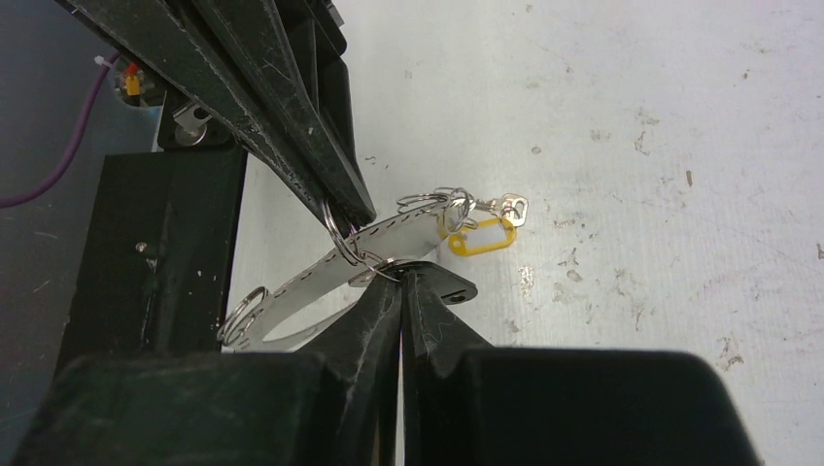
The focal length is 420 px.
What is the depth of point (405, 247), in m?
0.139
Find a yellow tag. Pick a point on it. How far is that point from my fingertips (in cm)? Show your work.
Where the fingertips would meet: pixel (400, 284), depth ≈ 14.9 cm
Yellow tag: pixel (493, 237), depth ≈ 31.0 cm
Forward = object depth - fingertip depth = 31.0 - 14.9 = 16.1 cm
Right of the fingertips ≈ 6.5 cm
Down from the fingertips ≈ -1.4 cm
Straight-line distance = sqrt(forward^2 + right^2 + down^2) = sqrt(16.1^2 + 6.5^2 + (-1.4)^2) = 17.4 cm
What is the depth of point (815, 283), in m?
0.272
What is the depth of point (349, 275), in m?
0.140
